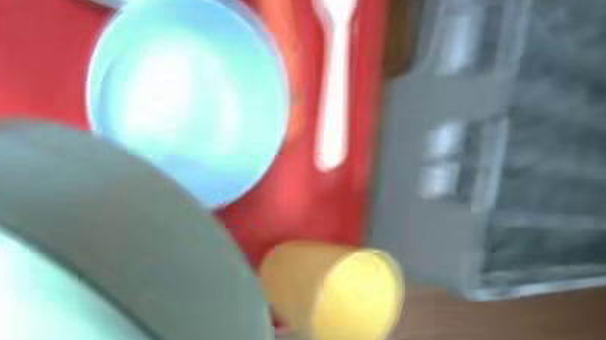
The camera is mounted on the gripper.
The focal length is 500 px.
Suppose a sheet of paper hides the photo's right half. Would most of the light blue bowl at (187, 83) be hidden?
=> no
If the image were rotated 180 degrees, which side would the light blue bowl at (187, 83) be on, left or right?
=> right
